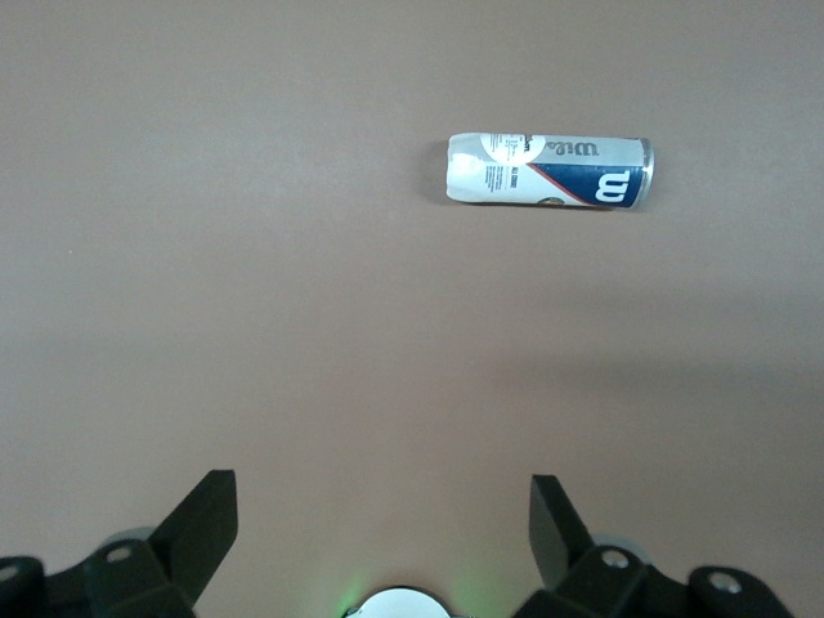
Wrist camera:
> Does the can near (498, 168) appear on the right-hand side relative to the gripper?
Yes.
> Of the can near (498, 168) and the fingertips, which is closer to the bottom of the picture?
The fingertips.
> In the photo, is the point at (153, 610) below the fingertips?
Yes.
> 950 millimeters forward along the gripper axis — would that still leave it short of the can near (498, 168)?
No.
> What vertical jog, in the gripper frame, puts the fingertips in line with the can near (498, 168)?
Up by 186 millimeters.
